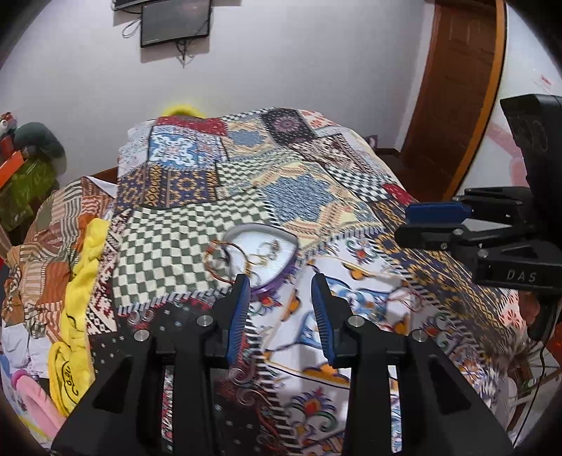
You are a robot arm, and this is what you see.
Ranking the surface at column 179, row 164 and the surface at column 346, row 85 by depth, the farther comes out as the surface at column 346, row 85.
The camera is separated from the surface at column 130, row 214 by 32.3 cm.
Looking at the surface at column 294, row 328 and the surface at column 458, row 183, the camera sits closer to the surface at column 294, row 328.
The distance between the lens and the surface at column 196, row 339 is 6.7 cm.
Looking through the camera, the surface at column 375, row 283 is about 23.2 cm away.
